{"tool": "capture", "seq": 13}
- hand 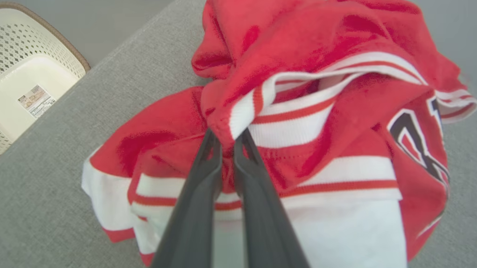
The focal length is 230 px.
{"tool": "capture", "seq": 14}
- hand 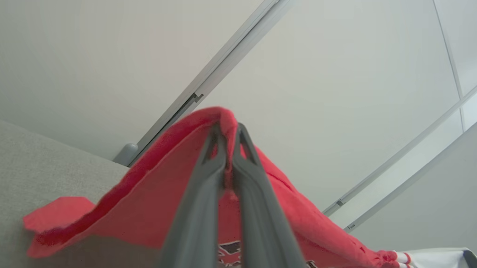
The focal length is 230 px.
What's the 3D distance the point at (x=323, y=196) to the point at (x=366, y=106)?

about 20.5 inches

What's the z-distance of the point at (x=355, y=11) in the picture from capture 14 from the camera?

about 26.7 inches

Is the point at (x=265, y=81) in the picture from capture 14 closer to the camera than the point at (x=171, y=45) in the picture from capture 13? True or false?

false

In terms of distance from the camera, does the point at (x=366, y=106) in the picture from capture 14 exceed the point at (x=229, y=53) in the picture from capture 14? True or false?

true

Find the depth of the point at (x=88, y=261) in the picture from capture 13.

about 6.1 inches

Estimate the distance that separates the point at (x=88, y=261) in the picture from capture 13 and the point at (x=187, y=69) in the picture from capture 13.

about 6.2 inches

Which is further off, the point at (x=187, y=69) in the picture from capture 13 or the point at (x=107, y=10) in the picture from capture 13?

the point at (x=107, y=10) in the picture from capture 13

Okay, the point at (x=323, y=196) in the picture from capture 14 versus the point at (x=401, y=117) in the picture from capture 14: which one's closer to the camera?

the point at (x=401, y=117) in the picture from capture 14

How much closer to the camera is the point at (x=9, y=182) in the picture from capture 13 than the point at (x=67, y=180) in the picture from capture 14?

6.6 inches

